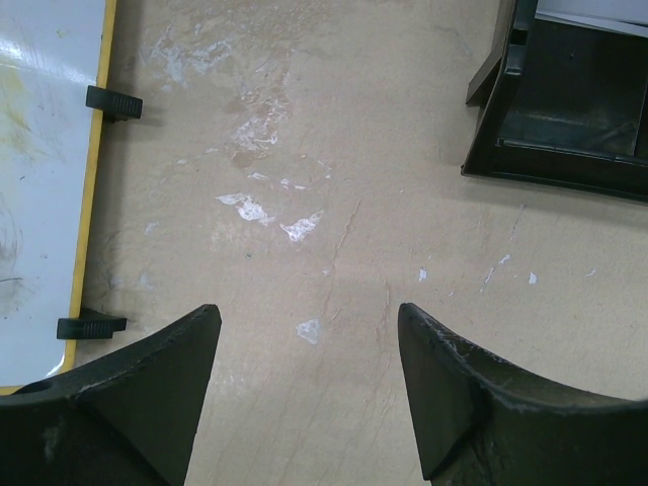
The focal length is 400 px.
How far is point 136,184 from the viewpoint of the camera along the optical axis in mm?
279

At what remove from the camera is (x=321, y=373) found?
0.884 feet

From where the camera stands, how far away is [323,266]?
0.879 feet

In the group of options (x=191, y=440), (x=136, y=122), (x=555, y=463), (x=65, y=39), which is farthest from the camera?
(x=136, y=122)

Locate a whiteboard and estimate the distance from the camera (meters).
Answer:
(41, 152), 0.240 meters

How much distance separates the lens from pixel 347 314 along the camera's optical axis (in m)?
0.267

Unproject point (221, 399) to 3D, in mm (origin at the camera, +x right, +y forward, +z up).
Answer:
(-76, 276, -108)

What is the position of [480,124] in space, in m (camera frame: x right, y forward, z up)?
(0.079, 0.203, 0.064)

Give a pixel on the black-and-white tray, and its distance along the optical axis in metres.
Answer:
(567, 162), 0.212 metres

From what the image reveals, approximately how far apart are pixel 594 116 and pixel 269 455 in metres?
0.313

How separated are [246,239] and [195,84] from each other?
114 mm

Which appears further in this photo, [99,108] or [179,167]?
[179,167]

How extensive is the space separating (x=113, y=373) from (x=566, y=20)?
309 mm

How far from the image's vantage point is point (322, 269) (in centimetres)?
26.8

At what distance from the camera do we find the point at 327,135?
26.6 centimetres

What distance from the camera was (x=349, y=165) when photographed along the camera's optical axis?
0.265m

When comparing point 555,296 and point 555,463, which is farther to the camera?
point 555,296

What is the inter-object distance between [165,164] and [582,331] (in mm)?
303

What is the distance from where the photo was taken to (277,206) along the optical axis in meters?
0.270
